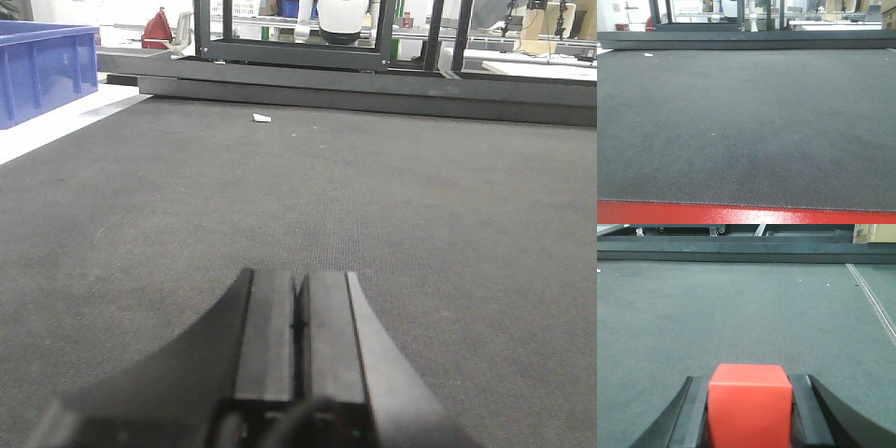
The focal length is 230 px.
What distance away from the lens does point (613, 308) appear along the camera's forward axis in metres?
0.68

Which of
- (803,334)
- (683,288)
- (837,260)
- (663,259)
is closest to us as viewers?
(803,334)

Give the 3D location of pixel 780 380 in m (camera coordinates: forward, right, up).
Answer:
(0.099, 0.015, -0.022)

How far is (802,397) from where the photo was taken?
9.3 centimetres

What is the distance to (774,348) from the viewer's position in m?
0.51

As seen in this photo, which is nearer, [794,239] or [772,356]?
[772,356]

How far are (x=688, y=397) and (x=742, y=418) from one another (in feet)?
0.08

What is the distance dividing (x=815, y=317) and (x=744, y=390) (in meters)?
0.55

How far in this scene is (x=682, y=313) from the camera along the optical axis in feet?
2.11

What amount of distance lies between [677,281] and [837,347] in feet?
1.95

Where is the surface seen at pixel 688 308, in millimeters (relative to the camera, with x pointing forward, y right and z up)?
(668, -168, 57)

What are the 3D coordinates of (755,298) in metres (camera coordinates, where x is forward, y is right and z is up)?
(0.702, 0.026, 0.090)

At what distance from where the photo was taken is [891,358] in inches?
18.49

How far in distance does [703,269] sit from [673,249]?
184mm

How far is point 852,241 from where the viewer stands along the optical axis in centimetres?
105.0

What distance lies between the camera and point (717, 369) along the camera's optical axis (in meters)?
0.11

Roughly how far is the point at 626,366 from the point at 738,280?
48.2 centimetres

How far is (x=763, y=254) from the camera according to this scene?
0.94 metres

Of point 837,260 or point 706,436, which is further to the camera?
point 837,260

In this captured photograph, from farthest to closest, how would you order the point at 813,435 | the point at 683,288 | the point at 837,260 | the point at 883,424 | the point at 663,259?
the point at 663,259
the point at 837,260
the point at 683,288
the point at 883,424
the point at 813,435

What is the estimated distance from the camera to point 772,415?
9.5 centimetres

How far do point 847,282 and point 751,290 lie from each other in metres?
0.32
